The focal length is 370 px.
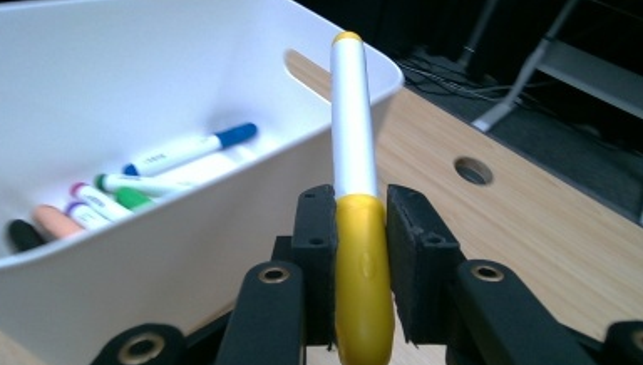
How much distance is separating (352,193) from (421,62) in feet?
7.062

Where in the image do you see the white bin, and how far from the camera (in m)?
(76, 64), 0.253 m

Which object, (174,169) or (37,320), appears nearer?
(37,320)

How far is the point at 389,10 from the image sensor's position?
159.9cm

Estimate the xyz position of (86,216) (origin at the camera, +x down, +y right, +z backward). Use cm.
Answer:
(2.6, -17.5, -27.3)

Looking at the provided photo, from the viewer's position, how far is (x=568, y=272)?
0.345 meters

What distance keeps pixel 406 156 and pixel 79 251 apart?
0.356 metres

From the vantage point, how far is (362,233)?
0.302ft

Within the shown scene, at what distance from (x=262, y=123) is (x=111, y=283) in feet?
0.832

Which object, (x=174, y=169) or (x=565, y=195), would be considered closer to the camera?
(x=174, y=169)

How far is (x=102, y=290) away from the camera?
148 mm

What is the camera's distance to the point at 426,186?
15.50 inches

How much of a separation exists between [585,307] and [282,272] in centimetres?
36.4

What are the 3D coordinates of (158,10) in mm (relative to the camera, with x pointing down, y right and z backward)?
(-126, -120, -271)

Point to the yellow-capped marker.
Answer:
(355, 156)

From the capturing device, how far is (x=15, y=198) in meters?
0.270

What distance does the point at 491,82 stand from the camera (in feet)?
6.631

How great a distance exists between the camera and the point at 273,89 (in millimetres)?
348
